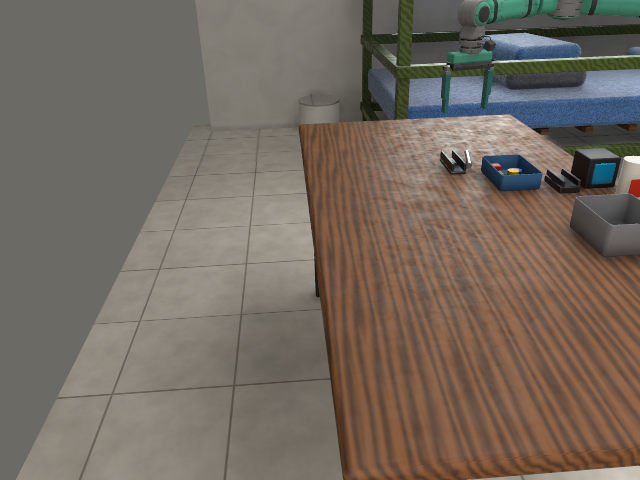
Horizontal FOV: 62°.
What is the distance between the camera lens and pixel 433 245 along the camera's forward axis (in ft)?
4.087

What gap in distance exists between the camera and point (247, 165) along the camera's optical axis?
411.1 centimetres

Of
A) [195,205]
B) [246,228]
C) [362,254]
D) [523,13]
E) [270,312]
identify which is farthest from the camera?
[195,205]

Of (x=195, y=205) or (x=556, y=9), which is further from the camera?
(x=195, y=205)

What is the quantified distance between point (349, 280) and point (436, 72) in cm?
231.4

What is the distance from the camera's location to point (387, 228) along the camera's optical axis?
1330mm

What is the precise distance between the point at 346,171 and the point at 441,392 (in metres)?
0.982

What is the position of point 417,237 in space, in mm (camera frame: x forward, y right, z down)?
(1283, 236, -6)

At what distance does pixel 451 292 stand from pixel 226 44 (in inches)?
162.29

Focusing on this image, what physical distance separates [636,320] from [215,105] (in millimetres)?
4394

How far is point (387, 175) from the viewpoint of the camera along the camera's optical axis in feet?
5.416

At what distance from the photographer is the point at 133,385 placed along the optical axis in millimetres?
2002

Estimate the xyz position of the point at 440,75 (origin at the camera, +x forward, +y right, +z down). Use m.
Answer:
(3.095, 0.702, -0.959)

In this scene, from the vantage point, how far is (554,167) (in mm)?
1671

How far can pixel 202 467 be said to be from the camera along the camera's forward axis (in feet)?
5.475

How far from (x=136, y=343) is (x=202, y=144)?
2.717 meters

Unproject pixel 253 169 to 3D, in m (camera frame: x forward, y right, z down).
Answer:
(4.029, -0.504, -0.535)

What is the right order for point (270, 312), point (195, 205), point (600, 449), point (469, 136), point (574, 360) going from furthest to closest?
point (195, 205) → point (270, 312) → point (469, 136) → point (574, 360) → point (600, 449)

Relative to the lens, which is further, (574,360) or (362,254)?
(362,254)

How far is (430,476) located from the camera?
71.4cm

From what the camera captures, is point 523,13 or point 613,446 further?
point 523,13

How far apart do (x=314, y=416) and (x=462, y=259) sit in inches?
36.66

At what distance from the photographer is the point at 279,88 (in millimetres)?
4824
